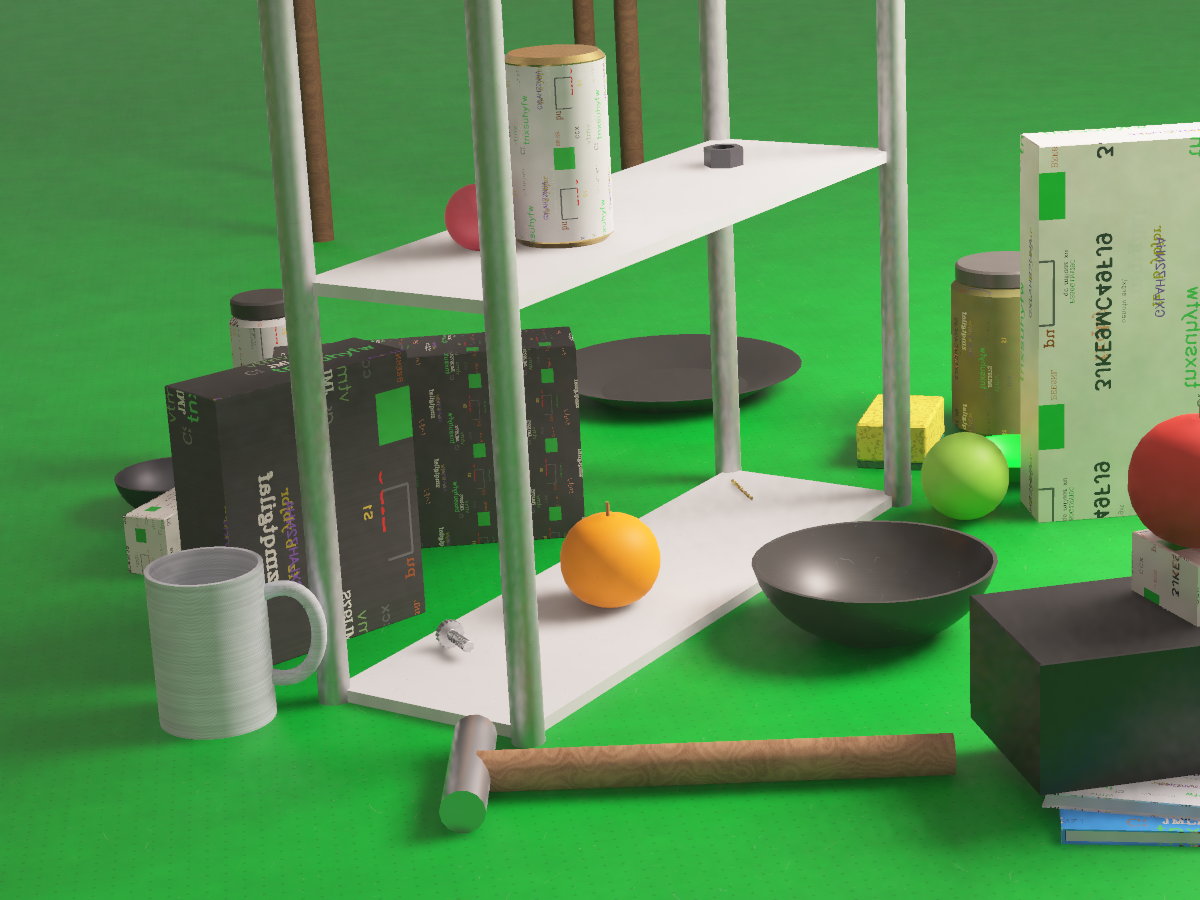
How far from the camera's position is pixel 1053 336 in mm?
1863

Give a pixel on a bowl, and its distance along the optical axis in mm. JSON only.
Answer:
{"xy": [874, 575], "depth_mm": 1765}

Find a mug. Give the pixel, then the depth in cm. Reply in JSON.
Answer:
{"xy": [220, 641], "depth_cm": 157.0}

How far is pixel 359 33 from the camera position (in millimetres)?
4848

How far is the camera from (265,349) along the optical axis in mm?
2078

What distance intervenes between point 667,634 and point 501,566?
214 mm

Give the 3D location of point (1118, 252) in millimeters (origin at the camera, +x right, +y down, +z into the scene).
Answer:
(380, -145, 1849)

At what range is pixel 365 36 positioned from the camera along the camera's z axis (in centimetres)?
480.1

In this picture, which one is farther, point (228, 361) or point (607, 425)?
point (228, 361)

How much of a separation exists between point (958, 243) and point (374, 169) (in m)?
0.956

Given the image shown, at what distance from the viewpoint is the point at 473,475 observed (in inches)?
75.05

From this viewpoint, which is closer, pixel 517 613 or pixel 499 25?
pixel 499 25

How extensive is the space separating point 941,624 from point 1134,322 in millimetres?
344

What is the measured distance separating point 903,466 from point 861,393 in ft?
1.074

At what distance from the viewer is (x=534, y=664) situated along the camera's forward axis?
1.536 metres

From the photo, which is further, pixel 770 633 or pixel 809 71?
pixel 809 71

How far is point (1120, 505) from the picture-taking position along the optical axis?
75.06 inches

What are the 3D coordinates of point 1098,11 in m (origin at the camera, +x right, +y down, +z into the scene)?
(0.916, -0.806, 4.630)

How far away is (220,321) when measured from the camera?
2.654 meters
